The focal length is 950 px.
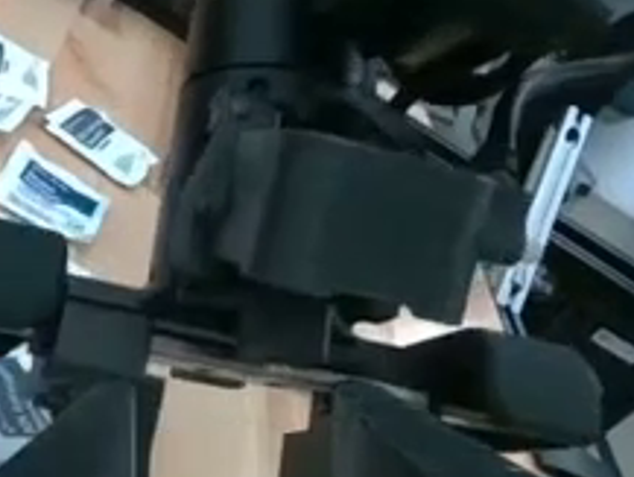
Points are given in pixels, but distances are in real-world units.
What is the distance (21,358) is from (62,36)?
26.9 centimetres

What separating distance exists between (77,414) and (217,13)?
0.584 ft

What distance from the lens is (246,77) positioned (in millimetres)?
243

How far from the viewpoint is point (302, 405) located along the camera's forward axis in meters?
0.406

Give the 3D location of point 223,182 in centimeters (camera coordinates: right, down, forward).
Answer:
(-2.3, -1.3, 22.0)

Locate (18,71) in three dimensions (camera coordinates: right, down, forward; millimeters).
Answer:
(-151, -84, 461)

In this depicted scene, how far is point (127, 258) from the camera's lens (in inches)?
15.80

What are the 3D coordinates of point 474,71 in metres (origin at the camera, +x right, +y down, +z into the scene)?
(0.038, -0.042, 0.253)

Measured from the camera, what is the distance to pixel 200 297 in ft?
0.774

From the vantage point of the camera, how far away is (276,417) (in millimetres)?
386

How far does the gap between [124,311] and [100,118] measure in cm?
27.1

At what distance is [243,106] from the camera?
0.760 feet

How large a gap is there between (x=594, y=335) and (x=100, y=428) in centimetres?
72.7

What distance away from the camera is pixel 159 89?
55.6cm

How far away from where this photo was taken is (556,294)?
2.489ft

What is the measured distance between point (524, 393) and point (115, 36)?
0.400 meters

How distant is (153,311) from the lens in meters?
0.234
